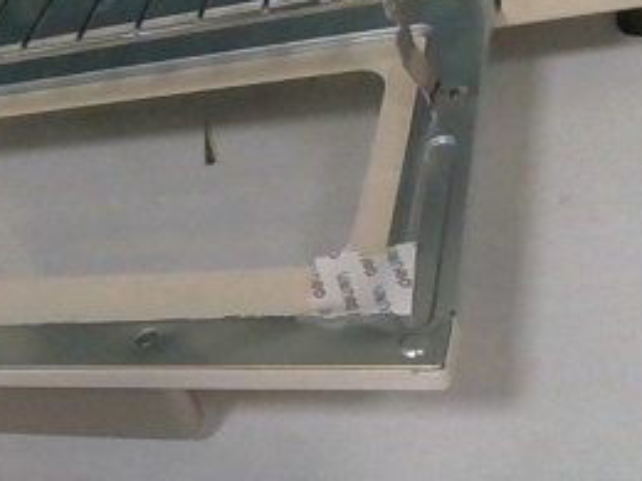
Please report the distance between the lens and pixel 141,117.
42.5 cm.
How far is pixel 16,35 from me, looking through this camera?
41.4 cm.
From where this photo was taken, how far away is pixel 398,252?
27.2 cm.
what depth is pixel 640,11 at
36.0 cm.
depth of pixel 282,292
27.5 cm.
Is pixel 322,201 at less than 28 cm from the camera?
No.
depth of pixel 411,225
27.8 cm.
